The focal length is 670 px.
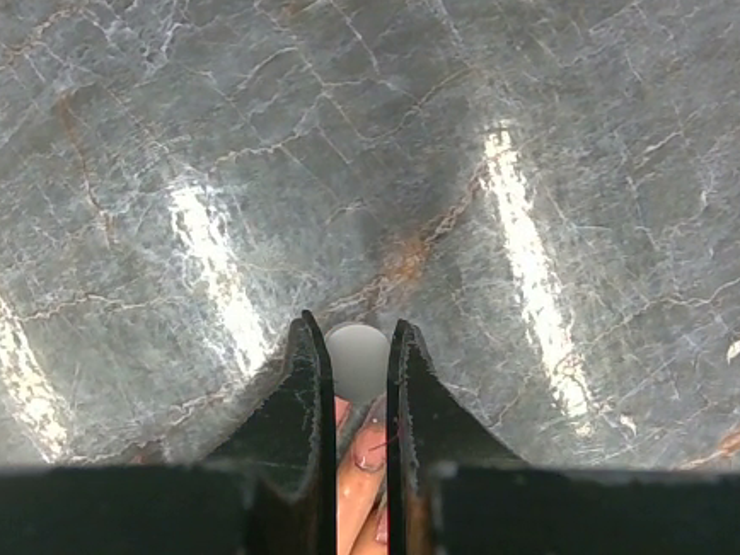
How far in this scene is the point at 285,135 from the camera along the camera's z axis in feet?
0.572

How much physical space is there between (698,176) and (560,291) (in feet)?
0.153

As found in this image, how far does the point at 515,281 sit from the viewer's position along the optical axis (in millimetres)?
184

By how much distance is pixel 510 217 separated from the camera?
178 millimetres

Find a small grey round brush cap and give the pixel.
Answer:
[358,358]

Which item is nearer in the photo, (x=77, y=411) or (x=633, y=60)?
(x=633, y=60)

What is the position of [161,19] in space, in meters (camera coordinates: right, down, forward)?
(-0.053, -0.066, 0.167)

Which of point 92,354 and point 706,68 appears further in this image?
point 92,354

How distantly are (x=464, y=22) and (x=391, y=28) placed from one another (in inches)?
0.72

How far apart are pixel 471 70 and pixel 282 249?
7.0cm

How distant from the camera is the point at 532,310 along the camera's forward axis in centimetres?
18.6

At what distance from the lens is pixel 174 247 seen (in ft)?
0.614

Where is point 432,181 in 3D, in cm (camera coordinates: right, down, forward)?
(1.7, -2.6, 17.6)

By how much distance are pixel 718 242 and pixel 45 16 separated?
18.6 cm

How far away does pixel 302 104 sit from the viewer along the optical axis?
172mm

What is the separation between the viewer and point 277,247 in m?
0.185

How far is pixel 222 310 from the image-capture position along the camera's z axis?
19.3 centimetres

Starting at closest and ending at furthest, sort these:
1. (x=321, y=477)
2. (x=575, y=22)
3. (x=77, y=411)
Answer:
(x=321, y=477), (x=575, y=22), (x=77, y=411)
